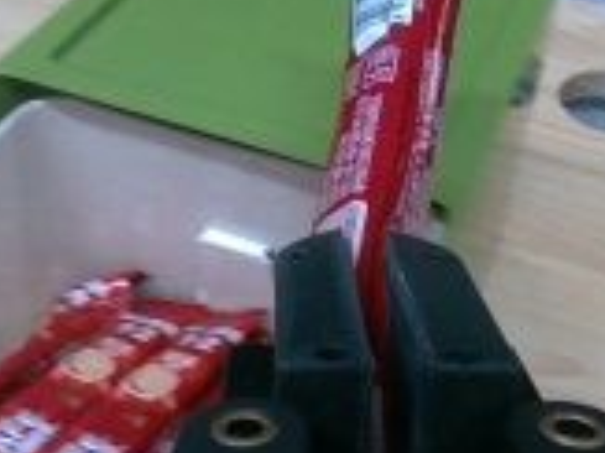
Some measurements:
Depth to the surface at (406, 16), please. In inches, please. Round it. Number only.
7
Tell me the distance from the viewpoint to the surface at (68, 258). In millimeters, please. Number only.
276
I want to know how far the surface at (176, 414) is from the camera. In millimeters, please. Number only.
227
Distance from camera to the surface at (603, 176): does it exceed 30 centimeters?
Yep
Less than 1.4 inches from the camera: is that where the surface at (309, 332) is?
Nope
